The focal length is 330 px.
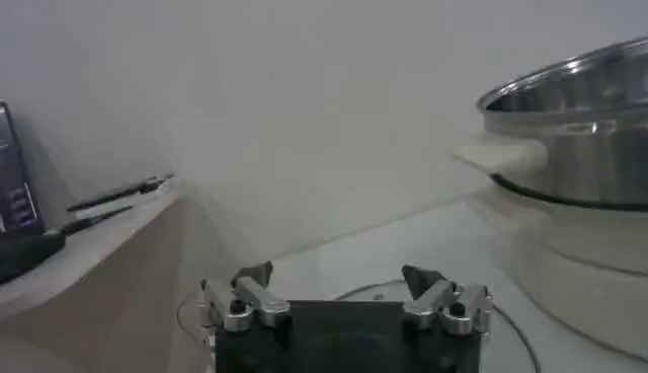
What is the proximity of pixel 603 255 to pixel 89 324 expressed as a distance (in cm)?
96.5

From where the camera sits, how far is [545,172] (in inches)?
10.36

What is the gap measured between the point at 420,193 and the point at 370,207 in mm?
102

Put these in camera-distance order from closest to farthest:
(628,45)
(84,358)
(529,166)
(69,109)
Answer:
1. (529,166)
2. (628,45)
3. (69,109)
4. (84,358)

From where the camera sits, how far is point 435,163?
631 mm

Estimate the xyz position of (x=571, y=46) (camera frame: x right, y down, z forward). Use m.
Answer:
(0.418, -0.235, 0.554)

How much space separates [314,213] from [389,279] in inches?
8.91

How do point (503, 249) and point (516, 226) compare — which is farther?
point (503, 249)

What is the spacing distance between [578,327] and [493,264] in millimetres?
144

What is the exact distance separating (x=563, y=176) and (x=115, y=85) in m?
0.681

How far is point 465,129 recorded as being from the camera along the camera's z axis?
60.8cm

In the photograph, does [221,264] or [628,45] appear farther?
[221,264]

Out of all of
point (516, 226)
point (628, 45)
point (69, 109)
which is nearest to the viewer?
point (516, 226)

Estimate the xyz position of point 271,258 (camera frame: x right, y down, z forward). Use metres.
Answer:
(-0.106, 0.153, 0.709)

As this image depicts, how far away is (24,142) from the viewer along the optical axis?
2.089ft

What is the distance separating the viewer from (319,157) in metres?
0.635

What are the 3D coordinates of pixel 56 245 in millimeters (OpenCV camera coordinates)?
(-368, 81, 459)

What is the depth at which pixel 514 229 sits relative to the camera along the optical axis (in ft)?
0.944

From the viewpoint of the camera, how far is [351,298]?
0.479 metres

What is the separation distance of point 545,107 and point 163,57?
1.946ft

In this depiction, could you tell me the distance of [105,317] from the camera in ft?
2.528

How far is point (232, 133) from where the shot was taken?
0.625 meters

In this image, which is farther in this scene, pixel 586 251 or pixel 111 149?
pixel 111 149
